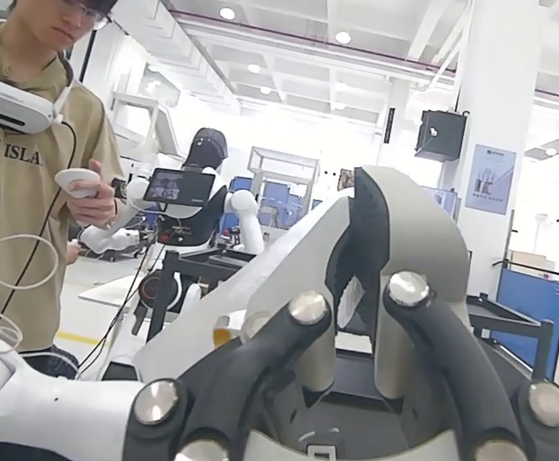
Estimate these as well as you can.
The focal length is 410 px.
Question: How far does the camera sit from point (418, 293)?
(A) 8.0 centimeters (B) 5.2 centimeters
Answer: (A)

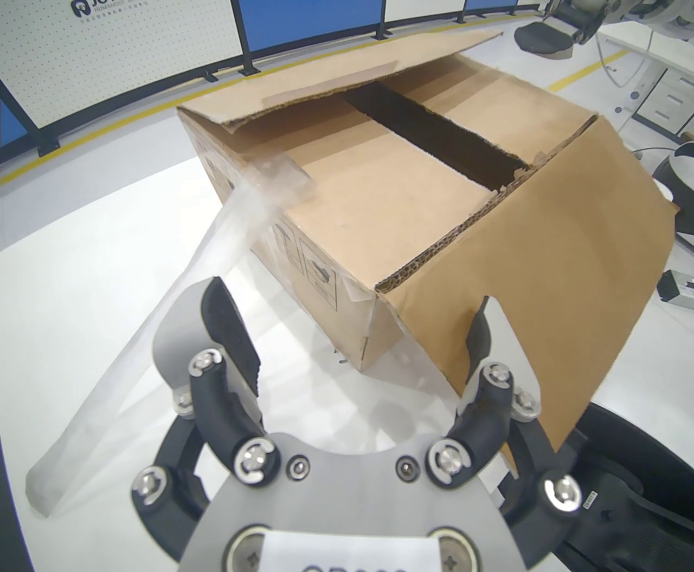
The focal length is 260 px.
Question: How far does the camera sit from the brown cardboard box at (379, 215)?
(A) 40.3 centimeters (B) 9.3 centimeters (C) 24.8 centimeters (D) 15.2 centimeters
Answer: (D)

